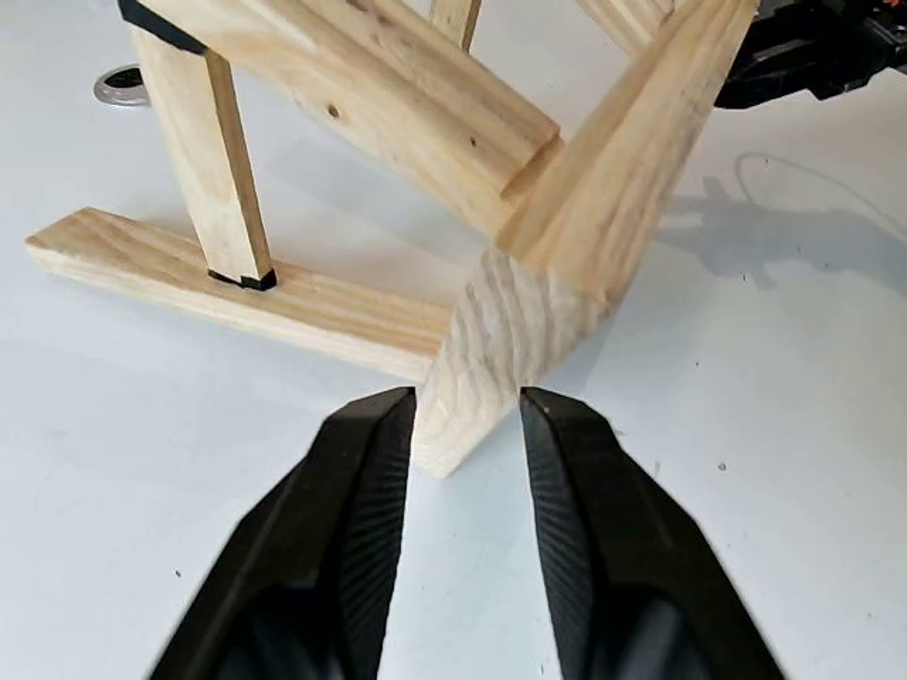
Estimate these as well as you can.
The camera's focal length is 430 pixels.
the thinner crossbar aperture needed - 29 millimeters
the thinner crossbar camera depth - 153 millimeters
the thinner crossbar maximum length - 92 millimeters
